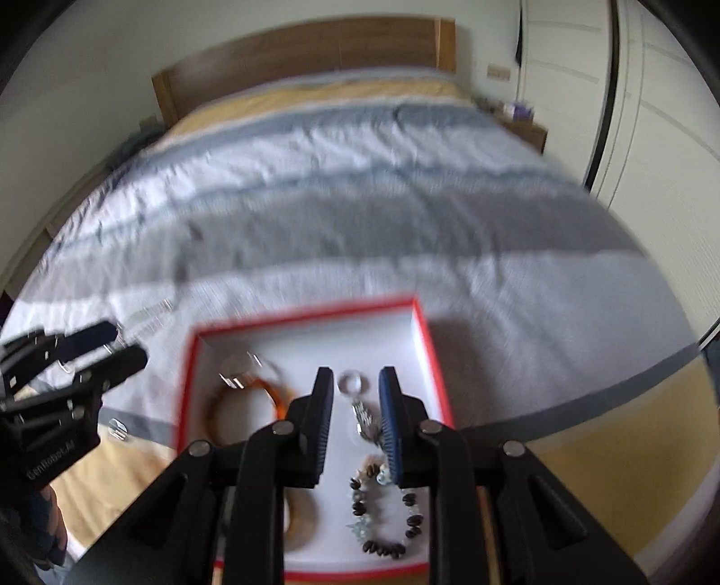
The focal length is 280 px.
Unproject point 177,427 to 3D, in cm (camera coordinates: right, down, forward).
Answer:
(-14.2, 9.9, 17.0)

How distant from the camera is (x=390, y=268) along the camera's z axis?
0.290 meters

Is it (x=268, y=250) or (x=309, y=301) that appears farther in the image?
(x=268, y=250)

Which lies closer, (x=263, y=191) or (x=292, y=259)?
(x=292, y=259)

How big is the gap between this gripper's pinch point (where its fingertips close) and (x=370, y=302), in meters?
0.101

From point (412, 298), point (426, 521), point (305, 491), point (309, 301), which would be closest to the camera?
point (426, 521)

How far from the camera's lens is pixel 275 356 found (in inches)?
9.40

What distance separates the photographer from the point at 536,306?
245mm

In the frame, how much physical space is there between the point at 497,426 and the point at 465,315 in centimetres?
10.8

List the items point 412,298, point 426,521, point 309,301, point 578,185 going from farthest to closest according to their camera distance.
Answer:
1. point 578,185
2. point 309,301
3. point 412,298
4. point 426,521

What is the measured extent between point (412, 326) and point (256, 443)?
0.183 meters

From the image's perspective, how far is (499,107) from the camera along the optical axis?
4.032 ft

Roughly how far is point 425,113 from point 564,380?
2.961ft

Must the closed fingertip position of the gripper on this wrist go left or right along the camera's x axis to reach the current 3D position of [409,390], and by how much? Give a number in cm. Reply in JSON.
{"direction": "right", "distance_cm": 4.2}

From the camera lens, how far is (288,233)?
349mm

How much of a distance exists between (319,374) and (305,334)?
0.131 m

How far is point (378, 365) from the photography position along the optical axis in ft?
0.747

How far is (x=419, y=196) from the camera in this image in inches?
14.95

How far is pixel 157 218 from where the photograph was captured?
0.447m

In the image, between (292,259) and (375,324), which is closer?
(375,324)

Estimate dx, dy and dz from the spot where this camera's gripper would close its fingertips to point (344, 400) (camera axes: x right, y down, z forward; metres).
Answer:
(-0.010, 0.041, 0.084)

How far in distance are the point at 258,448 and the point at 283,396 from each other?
0.157 meters

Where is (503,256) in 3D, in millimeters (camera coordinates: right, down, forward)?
(174, -55, 292)

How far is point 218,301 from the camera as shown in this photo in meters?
0.286

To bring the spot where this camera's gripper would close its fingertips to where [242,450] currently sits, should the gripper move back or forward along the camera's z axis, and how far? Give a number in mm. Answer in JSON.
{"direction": "back", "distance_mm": 57}

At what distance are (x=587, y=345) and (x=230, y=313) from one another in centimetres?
37.8

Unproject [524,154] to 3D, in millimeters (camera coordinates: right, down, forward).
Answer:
(419, -369, 519)
